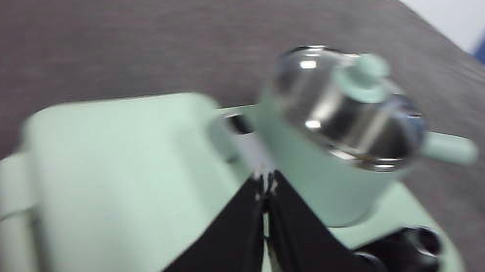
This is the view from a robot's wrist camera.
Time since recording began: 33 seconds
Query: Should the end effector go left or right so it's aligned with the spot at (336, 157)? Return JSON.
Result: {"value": "right"}
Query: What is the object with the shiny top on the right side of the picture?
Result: A pale green lidded pot
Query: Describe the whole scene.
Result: A pale green toy-like kitchen set with a lidded pot sits in front of a dark, brownish-grey surface. The pot has a shiny metallic lid with a pale green knob. The dark tips of a gripper reach in from the bottom of the view, and the image is somewhat blurry.
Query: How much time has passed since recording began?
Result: 33 seconds have passed since recording began.
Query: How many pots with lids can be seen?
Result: There is one pot with a lid.
